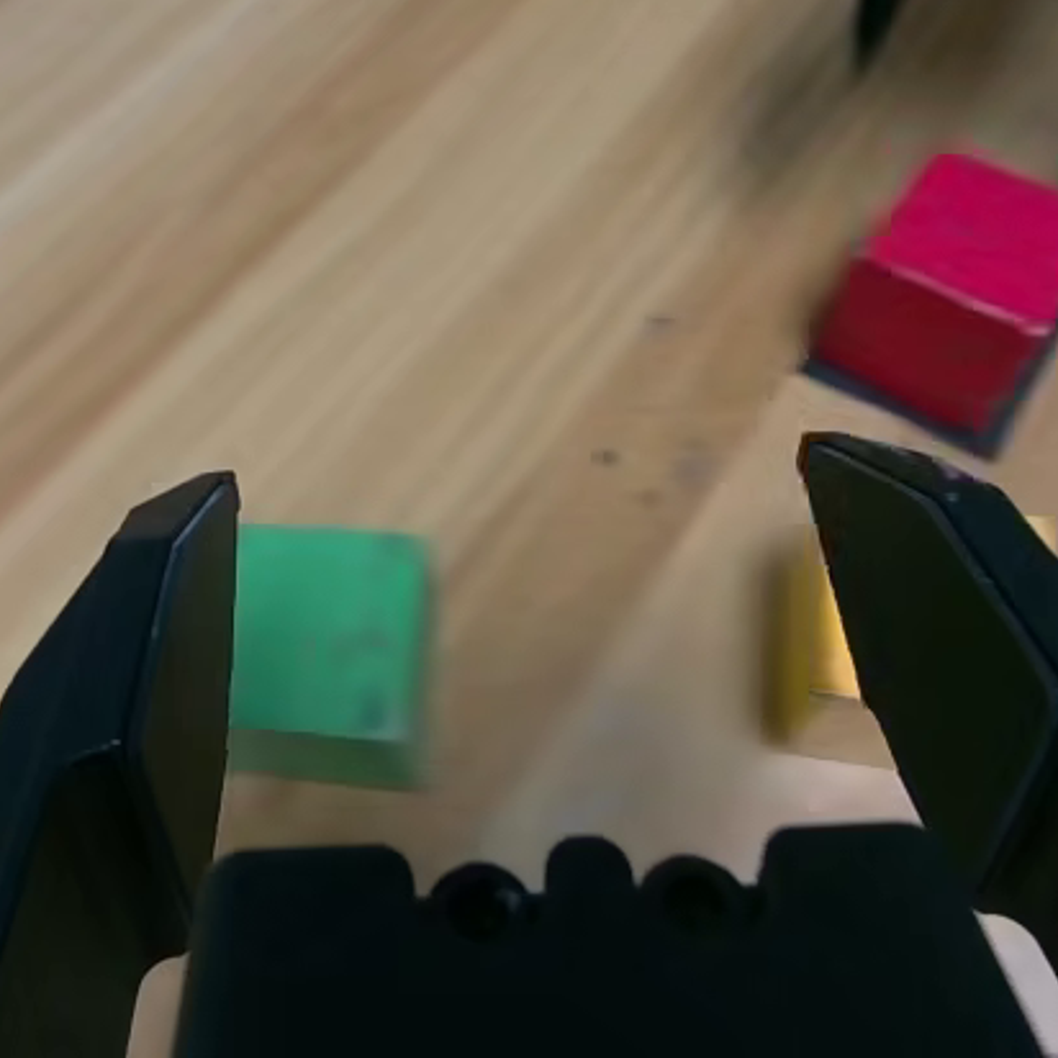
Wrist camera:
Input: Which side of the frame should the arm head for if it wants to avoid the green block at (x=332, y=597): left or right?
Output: right
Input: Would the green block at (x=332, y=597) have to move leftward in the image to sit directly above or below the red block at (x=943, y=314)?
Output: no
